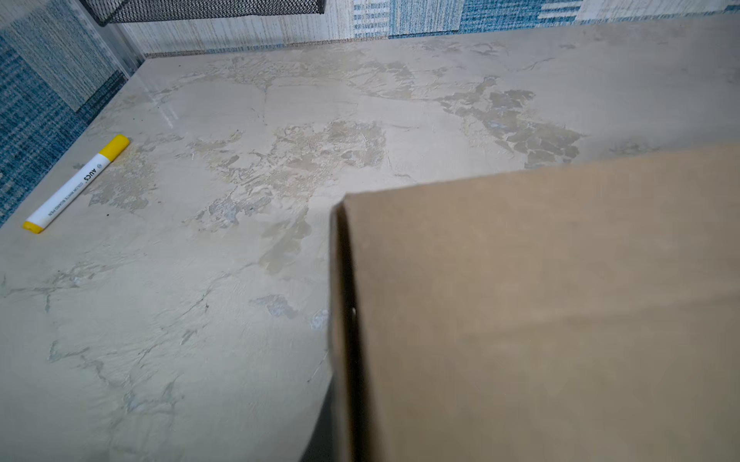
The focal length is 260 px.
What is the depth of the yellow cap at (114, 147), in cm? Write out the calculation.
Physical span ≈ 3.3 cm
Edges: (105, 156), (125, 137)
Span in pixels = √((125 - 105)² + (156 - 137)²) = 28 px
Depth = focal length · physical span / span in pixels = 260 · 3.3 / 28 = 30.6 cm
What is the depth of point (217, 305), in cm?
22.0
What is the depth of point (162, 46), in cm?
50.0
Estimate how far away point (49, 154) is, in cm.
38.6
